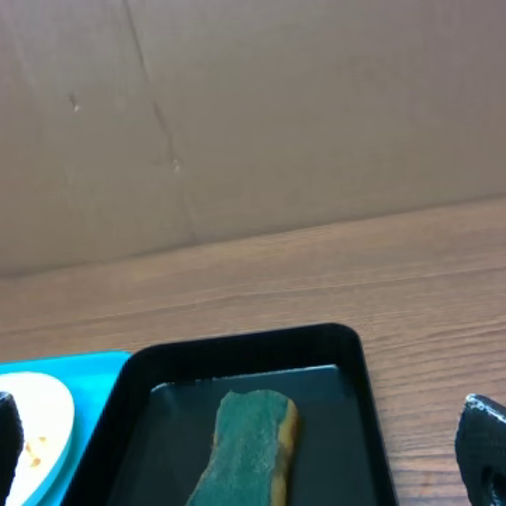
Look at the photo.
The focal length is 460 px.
to reach the white plate at column 41, row 395 do the jaws go right?
(A) Yes (B) No
-> B
Gripper-to-tray at column 148, row 450 alignment offset, please.
(A) right 6.5 cm, then up 19.7 cm (B) left 6.5 cm, then up 19.7 cm (C) right 6.5 cm, then down 19.7 cm (D) left 6.5 cm, then down 19.7 cm
-> D
How far to the left or right of where the gripper is pointing is the sponge at column 245, row 475? (in cm)
-> right 0.4 cm
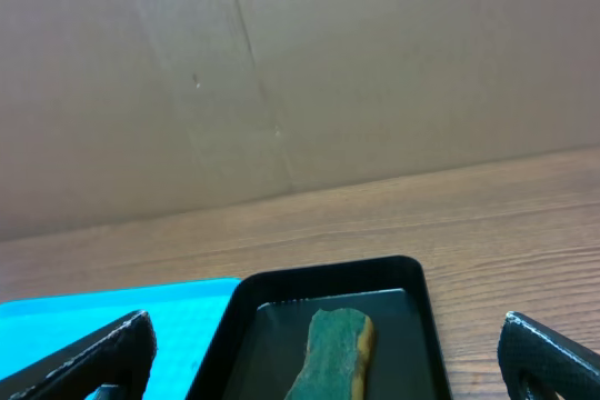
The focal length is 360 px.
to reach the tray at column 252, row 362 do the jaws go right?
(A) No (B) Yes
-> A
How far to the left or right of where the gripper is pointing is the sponge at column 341, row 329? (in cm)
-> right 1.3 cm
